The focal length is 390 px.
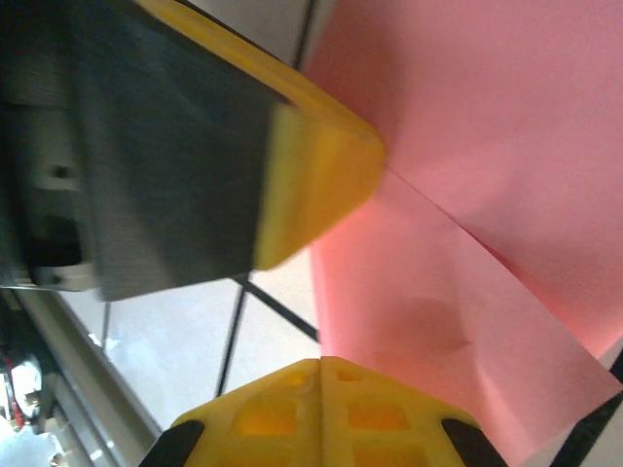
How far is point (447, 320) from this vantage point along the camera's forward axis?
0.091m

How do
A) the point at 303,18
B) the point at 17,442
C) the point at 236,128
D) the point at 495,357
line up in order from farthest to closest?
1. the point at 17,442
2. the point at 303,18
3. the point at 495,357
4. the point at 236,128

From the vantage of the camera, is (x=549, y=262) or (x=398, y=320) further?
(x=398, y=320)

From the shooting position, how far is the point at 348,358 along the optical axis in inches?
4.34

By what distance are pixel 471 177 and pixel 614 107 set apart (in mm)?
27

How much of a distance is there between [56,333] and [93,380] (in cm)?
6.8

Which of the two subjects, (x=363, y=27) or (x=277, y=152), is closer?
(x=277, y=152)

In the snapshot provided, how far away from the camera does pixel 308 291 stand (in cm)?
11.8

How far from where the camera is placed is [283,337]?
12.7cm

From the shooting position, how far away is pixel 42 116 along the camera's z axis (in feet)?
0.207

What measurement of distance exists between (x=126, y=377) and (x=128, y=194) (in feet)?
0.586

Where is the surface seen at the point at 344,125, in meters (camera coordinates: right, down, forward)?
(0.007, -0.023, 0.077)

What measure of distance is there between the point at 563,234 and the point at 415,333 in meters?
0.040

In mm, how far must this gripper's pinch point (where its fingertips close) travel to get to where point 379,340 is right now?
20

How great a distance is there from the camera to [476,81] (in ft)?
0.270

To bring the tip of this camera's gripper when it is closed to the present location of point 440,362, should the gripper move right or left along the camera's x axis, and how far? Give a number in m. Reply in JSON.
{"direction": "right", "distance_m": 0.029}

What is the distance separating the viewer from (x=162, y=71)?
5.6cm

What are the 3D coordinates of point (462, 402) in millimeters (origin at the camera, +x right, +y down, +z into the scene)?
(36, 39, 90)

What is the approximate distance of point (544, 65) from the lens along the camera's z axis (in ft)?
0.244

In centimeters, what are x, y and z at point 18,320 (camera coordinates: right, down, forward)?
(-24.1, 6.8, 31.3)

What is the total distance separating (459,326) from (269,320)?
65 mm

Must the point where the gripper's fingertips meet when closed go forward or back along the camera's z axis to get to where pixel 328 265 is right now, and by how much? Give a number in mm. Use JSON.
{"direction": "forward", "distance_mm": 19}

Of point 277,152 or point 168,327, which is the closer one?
point 277,152

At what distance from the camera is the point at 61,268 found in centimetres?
8.4

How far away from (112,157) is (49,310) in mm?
292

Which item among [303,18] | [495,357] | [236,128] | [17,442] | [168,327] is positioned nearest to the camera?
[236,128]

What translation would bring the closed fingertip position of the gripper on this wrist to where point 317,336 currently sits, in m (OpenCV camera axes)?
(0.000, -0.004, 0.025)
